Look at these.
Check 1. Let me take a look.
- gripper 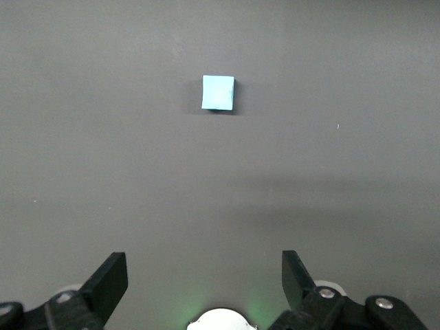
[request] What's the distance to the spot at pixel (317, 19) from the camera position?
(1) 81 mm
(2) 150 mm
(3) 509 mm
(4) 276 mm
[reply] 3
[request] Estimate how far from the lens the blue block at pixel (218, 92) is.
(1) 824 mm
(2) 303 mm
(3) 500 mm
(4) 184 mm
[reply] 3
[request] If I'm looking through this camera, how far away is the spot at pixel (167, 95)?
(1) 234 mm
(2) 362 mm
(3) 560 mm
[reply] 3
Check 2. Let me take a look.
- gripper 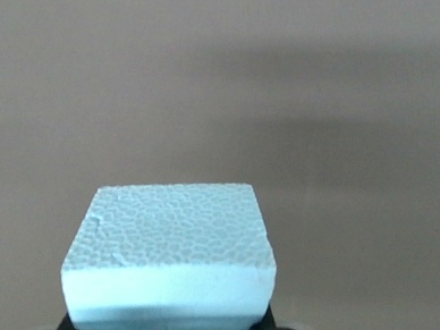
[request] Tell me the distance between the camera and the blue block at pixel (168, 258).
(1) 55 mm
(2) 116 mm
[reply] 2
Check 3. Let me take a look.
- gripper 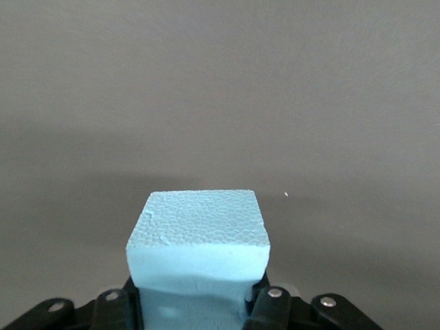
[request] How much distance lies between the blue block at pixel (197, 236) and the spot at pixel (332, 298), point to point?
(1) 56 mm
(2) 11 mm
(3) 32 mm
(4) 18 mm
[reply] 1
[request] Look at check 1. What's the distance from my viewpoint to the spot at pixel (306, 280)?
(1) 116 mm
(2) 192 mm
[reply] 1
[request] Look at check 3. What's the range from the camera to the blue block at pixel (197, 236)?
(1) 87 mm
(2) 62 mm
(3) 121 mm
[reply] 3
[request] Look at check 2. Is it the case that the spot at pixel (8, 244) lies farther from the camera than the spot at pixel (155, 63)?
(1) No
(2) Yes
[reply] 2
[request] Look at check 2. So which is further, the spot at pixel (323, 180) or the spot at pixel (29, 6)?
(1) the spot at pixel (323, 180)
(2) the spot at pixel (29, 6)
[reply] 1
